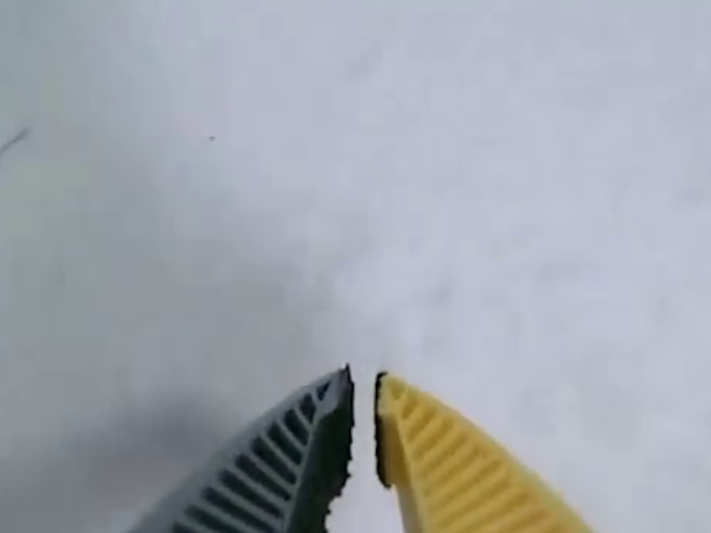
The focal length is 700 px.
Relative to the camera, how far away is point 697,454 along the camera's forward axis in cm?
16.4

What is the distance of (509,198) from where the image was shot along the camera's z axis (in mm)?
184

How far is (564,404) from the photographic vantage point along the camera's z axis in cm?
16.6

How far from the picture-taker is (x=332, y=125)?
18.8 cm

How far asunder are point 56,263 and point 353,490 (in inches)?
3.41

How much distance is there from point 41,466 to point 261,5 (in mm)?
130

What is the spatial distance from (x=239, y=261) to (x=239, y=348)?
0.85 inches

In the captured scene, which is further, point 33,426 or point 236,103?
point 236,103

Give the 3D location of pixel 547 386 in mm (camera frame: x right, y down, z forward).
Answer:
(47, 29, 168)

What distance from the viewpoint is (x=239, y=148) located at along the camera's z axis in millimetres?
183

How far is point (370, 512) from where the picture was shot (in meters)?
0.15

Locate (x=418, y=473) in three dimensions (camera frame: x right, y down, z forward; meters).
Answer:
(0.010, 0.031, 0.105)

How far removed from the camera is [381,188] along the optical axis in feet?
0.60

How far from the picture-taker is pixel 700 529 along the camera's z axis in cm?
15.9

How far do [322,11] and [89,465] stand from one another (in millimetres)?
131

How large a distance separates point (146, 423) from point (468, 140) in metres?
0.11

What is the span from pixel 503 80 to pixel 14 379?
144 mm

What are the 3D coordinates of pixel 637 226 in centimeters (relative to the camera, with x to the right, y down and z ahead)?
(7.5, -1.1, 18.3)

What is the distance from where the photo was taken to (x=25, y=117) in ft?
0.60

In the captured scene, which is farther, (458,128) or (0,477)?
(458,128)
